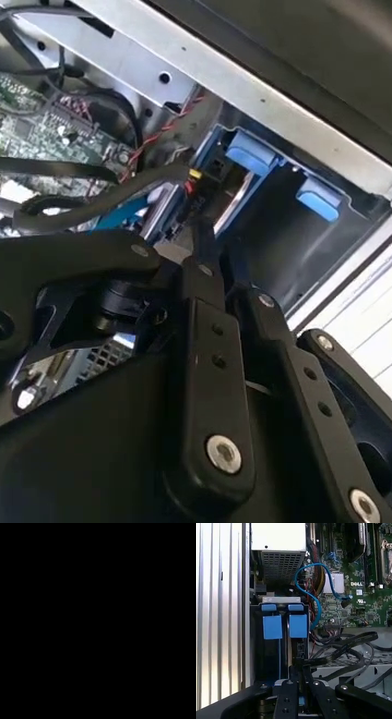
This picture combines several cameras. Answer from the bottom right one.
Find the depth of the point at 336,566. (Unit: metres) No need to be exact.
Roughly 0.34 m.
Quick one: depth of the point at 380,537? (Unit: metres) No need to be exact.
Roughly 0.36 m.
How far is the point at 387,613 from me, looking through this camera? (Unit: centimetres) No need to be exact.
Roughly 36 cm.
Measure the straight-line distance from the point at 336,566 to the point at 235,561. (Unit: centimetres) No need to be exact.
Roughly 21 cm.
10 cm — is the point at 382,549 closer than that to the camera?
No.
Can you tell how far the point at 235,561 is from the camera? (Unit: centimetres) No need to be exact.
Roughly 33 cm.
